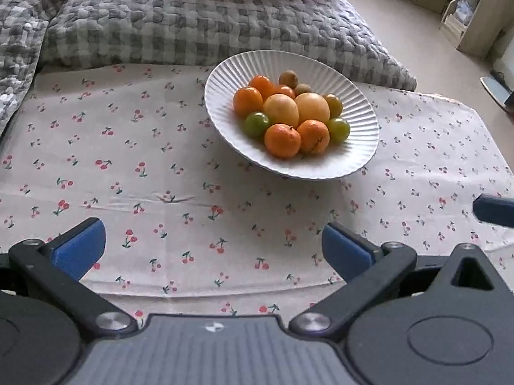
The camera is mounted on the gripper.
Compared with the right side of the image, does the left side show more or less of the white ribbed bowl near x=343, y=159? less
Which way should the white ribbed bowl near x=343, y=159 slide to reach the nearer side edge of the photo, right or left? right
